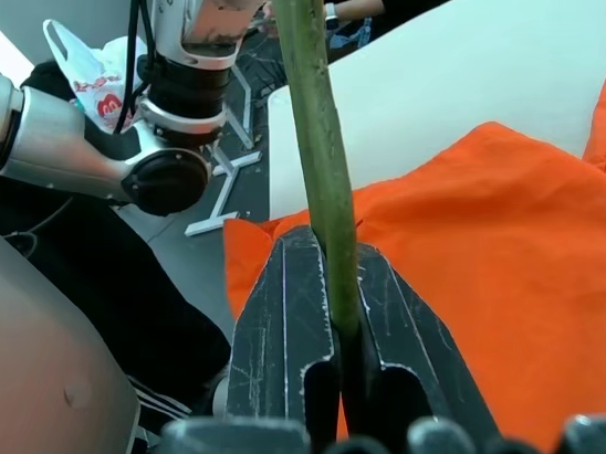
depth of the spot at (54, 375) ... 24 cm
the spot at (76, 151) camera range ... 32 cm
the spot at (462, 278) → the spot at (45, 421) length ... 25 cm
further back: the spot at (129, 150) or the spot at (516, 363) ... The spot at (129, 150)
